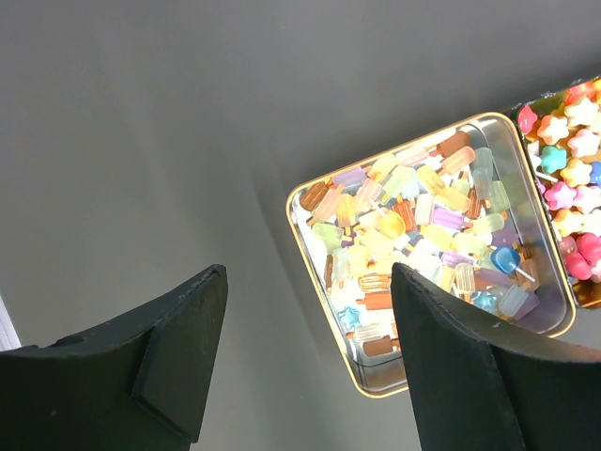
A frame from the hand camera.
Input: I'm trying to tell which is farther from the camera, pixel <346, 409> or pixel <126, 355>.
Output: pixel <346, 409>
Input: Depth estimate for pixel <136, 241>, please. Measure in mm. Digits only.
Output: 344
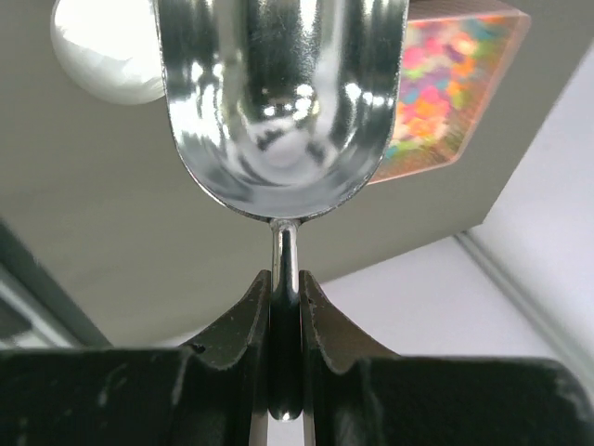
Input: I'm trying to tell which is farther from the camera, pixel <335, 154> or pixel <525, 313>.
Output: pixel <525, 313>
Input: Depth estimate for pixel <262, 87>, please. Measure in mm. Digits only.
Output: 101
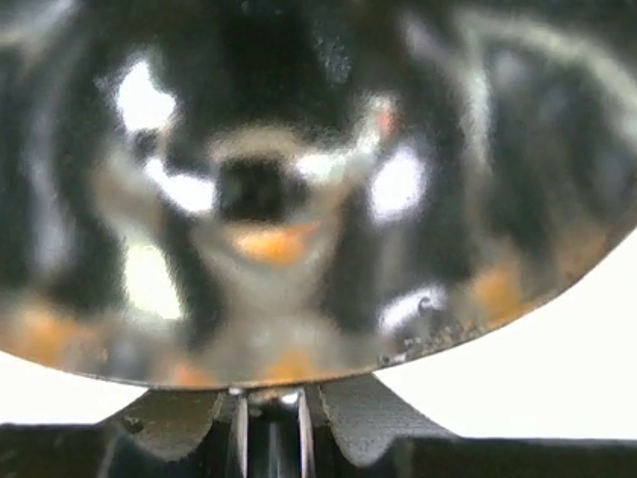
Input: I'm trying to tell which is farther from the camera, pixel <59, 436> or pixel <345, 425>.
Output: pixel <345, 425>
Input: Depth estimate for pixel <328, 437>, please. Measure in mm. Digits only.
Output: 69
